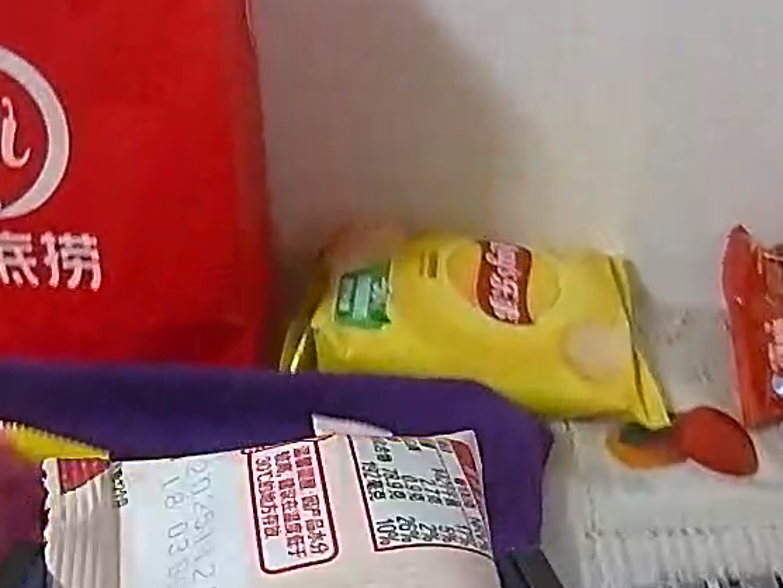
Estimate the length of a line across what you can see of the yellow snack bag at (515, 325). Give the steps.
Real span ≈ 16.2 cm
Edge pixels: (316, 300), (635, 341)
Span in pixels = √((635 - 316)² + (341 - 300)²) = 322 px
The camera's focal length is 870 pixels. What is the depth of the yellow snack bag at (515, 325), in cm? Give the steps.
Distance from the camera = focal length × real span / span in pixels = 870 × 16.2 / 322 = 43.8 cm
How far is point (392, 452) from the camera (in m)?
0.113
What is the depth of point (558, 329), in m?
0.411
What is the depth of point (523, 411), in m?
0.381
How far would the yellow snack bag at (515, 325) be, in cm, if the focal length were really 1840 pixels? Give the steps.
Distance from the camera = focal length × real span / span in pixels = 1840 × 16.2 / 322 = 92.6 cm
